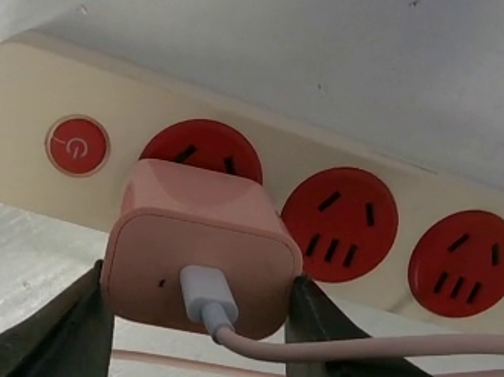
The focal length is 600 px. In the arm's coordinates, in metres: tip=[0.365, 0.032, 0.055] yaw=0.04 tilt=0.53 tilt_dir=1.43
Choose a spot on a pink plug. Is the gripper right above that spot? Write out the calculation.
Pink plug: at (197, 240)
Where the gripper would land: (196, 285)
Error right in the picture ≈ -0.001 m
Error up in the picture ≈ 0.019 m
Picture right, in the arm's axes = (cos(yaw), sin(yaw)) = (cos(0.04), sin(0.04)) = (0.999, 0.040)
Picture up, in the arm's axes = (-sin(yaw), cos(yaw)) = (-0.040, 0.999)
Move = error right × picture right + error up × picture up = -0.001 × (0.999, 0.040) + 0.019 × (-0.040, 0.999) = (-0.002, 0.019) m
New position = tip + move = (0.365, 0.032) + (-0.002, 0.019) = (0.363, 0.051) m
Length of the move = √((-0.002)² + 0.019²) = 0.019 m
Lined up (within 0.02 m)? 0.019 < 0.02, so yes
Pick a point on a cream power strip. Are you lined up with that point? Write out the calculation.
Cream power strip: at (400, 202)
Where the gripper would land: (196, 285)
Error right in the picture ≈ 0.063 m
Error up in the picture ≈ 0.008 m
Picture right, in the arm's axes = (cos(yaw), sin(yaw)) = (cos(0.04), sin(0.04)) = (0.999, 0.040)
Picture up, in the arm's axes = (-sin(yaw), cos(yaw)) = (-0.040, 0.999)
Move = error right × picture right + error up × picture up = 0.063 × (0.999, 0.040) + 0.008 × (-0.040, 0.999) = (0.063, 0.011) m
New position = tip + move = (0.365, 0.032) + (0.063, 0.011) = (0.428, 0.043) m
Length of the move = √(0.063² + 0.011²) = 0.064 m
Lined up (within 0.02 m)? 0.064 ≥ 0.02, so no
